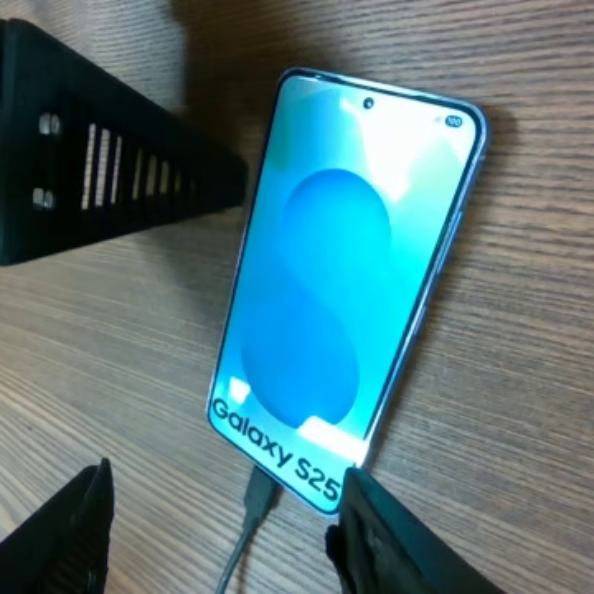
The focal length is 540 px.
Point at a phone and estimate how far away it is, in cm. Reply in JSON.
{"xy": [375, 146], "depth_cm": 15.9}
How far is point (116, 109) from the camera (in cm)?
15.5
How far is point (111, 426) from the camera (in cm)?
29.4
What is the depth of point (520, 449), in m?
0.156
